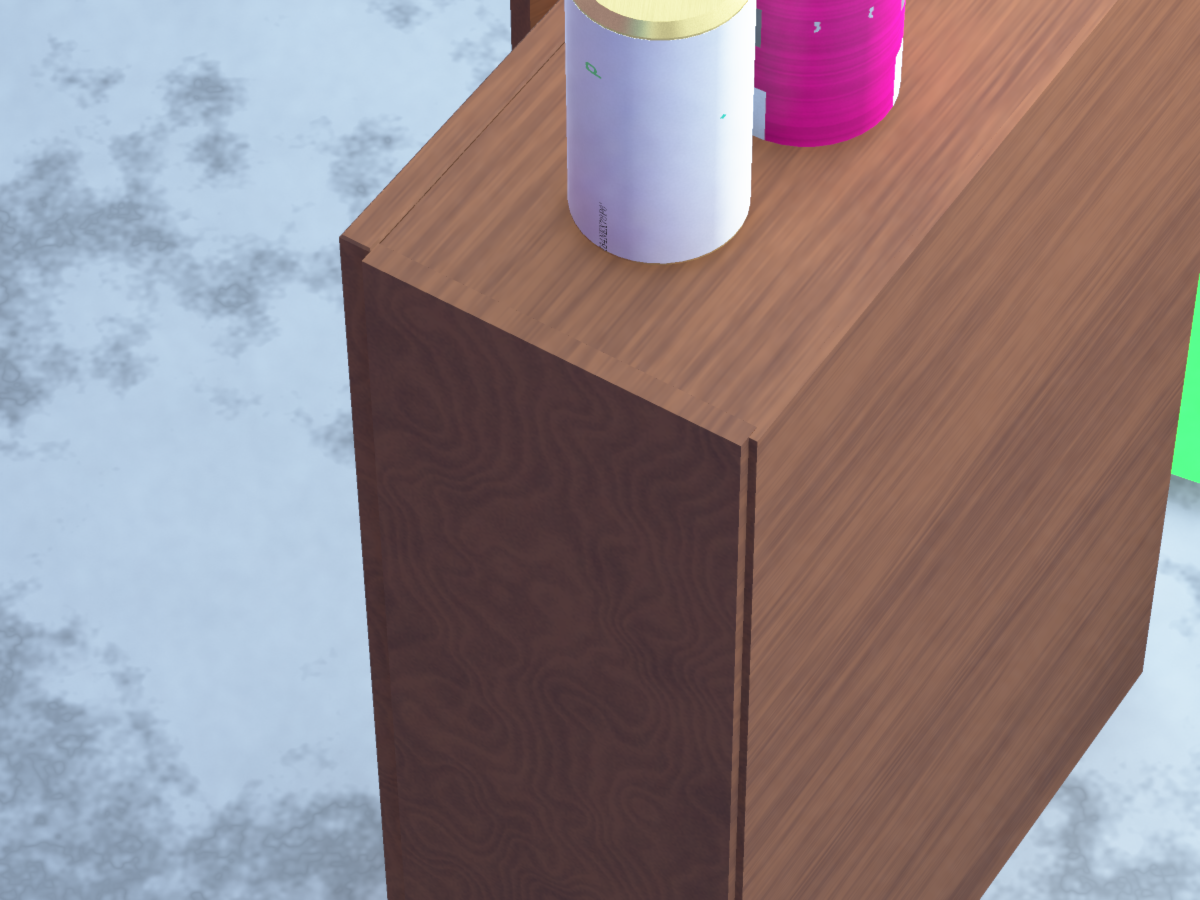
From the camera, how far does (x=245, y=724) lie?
7.167 ft

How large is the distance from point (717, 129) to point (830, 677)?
0.913 feet

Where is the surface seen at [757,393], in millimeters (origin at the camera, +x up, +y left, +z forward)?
(20, -55, 1590)

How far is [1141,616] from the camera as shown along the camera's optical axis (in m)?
2.153

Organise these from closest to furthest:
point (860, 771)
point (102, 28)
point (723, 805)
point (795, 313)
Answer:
point (795, 313), point (723, 805), point (860, 771), point (102, 28)

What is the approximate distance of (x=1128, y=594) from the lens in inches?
83.20

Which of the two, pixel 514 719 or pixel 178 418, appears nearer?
pixel 514 719

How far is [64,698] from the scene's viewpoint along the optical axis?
2195 millimetres

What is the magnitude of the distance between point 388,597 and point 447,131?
0.207 metres

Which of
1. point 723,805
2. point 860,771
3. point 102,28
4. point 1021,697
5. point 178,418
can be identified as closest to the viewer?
point 723,805

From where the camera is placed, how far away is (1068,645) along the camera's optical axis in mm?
2059

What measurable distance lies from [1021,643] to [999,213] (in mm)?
337

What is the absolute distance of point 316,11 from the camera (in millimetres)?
2496

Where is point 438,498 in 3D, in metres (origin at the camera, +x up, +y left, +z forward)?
(-0.018, 0.061, 1.709)

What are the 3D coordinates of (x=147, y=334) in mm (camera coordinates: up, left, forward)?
(60, 234, 2345)

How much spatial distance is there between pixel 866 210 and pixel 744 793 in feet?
0.788

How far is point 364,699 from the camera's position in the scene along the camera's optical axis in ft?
7.197

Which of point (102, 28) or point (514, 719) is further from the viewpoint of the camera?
point (102, 28)

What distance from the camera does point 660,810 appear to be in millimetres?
1770

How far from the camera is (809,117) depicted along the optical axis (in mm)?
1646

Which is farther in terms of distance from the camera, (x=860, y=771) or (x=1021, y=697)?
(x=1021, y=697)

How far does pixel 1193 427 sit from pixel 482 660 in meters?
0.631

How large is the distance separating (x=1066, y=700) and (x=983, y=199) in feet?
1.560
